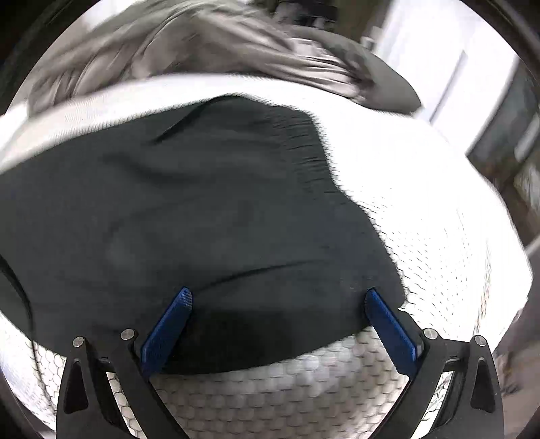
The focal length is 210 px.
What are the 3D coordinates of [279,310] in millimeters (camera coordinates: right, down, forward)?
(2, 45, 108)

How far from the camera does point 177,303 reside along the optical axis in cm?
8.7

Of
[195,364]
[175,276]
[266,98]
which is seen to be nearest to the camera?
[195,364]

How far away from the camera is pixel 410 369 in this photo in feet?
0.162

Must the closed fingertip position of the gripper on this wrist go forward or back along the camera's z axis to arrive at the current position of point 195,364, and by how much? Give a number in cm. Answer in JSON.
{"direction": "back", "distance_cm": 4.2}

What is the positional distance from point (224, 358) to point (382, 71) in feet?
2.764

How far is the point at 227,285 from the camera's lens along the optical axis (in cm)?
11.4

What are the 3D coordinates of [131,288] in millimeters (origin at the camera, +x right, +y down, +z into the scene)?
(-92, 38, 105)

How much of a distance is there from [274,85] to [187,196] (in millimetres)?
500

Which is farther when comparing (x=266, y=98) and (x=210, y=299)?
(x=266, y=98)

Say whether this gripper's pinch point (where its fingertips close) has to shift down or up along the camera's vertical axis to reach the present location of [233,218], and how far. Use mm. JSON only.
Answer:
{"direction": "up", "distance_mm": 44}

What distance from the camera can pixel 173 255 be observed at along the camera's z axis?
0.395ft

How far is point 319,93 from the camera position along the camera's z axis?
0.494 metres

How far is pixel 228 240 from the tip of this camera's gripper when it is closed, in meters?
0.043

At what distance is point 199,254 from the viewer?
123 millimetres

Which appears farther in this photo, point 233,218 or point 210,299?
point 233,218

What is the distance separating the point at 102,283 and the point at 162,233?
60 millimetres

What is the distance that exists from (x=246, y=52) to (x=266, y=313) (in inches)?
26.94

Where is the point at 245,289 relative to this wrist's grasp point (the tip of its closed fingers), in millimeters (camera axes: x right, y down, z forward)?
(-18, -2, -16)

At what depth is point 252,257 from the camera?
125 millimetres

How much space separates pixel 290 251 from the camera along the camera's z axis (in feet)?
0.426

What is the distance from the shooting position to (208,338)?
0.096m

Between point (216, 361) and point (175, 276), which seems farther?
point (175, 276)

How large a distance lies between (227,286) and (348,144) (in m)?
0.307

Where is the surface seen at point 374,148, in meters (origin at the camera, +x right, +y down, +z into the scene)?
(0.187, -0.152, 0.333)

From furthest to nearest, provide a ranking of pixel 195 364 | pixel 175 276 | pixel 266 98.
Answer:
pixel 266 98 → pixel 175 276 → pixel 195 364

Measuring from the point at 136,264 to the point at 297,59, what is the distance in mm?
679
